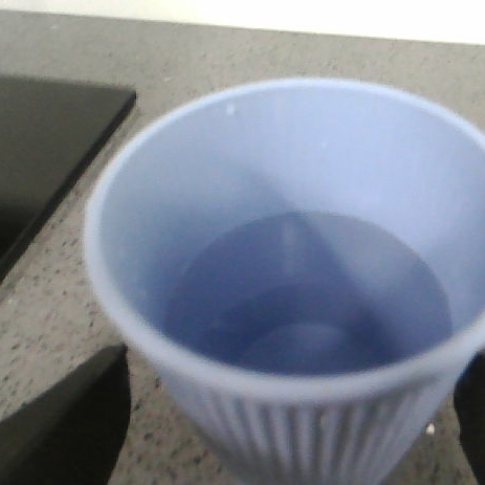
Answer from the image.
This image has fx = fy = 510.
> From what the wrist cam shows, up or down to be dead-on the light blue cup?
Up.
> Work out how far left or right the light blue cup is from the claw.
Right: 0.8 in.
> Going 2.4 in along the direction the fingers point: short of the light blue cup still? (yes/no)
No.
